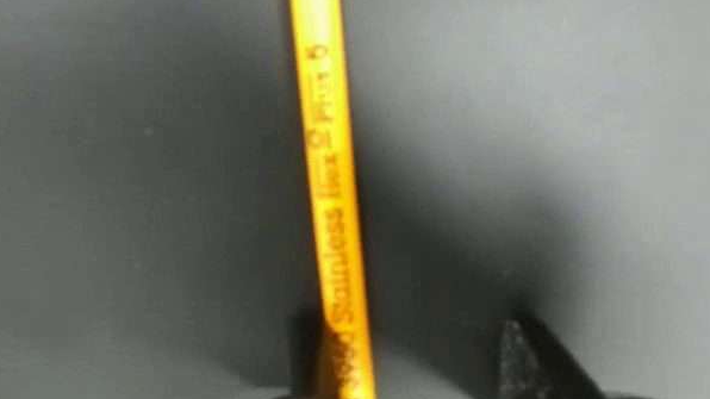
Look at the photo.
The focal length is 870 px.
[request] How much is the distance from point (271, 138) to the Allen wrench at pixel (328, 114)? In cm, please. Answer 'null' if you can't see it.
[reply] ~1.2 centimeters
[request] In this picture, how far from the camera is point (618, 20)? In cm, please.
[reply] ~15.9 centimeters
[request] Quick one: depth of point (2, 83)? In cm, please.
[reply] ~15.1 centimeters
